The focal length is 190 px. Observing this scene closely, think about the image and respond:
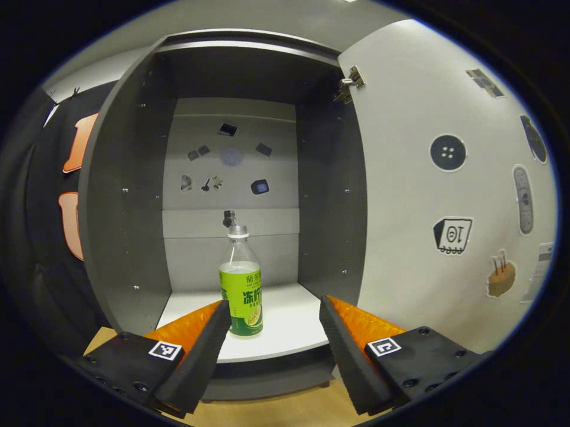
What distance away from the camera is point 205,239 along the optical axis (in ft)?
1.469

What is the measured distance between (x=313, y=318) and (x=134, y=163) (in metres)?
0.453

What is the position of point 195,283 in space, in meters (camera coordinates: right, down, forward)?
(-0.241, 0.217, 0.445)

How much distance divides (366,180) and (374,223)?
7.6cm

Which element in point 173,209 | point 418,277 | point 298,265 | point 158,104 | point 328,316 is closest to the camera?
point 328,316

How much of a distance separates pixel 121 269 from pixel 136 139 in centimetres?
23.2

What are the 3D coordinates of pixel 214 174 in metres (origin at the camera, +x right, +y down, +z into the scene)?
(-0.185, -0.117, 0.465)

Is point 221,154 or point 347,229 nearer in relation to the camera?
point 347,229

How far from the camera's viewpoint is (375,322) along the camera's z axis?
92 millimetres

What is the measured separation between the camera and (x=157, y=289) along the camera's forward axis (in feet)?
0.993

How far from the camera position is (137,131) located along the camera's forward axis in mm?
213

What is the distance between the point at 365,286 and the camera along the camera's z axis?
0.838 feet

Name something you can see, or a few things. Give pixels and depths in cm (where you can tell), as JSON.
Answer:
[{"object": "grey cabinet", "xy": [131, 196], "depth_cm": 22.8}, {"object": "wooden tabletop", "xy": [274, 412]}, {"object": "clear bottle", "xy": [241, 279]}, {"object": "white shelf", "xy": [291, 333], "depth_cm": 26.6}]

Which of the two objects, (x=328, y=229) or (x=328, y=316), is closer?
(x=328, y=316)

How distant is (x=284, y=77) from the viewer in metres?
0.348

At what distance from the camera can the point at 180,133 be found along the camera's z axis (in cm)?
42.0

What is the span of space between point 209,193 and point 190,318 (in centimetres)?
41.3

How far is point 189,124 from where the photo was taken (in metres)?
0.426
